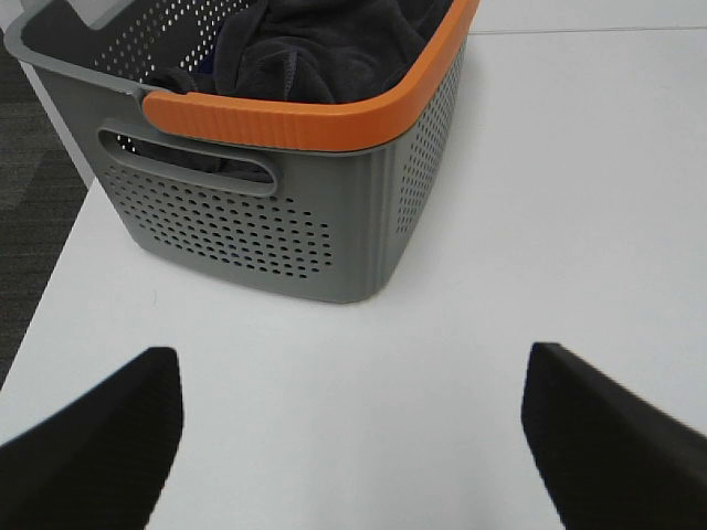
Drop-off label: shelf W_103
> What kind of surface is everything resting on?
It's a plain, smooth white surface, like a tabletop.
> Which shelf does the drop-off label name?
Shelf W_103
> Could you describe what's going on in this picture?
A grey plastic basket with small holes and an orange rim section sits on a white surface, holding dark fabric. Two black gripper fingers reach in from the bottom corners. The rest of the white surface in view is empty.
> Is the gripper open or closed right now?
The gripper is open, with its two fingers spread wide apart.
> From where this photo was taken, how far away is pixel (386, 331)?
16.2 inches.
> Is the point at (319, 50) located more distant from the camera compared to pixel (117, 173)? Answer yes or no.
Yes.
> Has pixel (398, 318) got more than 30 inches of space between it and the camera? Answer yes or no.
No.
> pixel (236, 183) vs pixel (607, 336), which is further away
Pixel (607, 336).
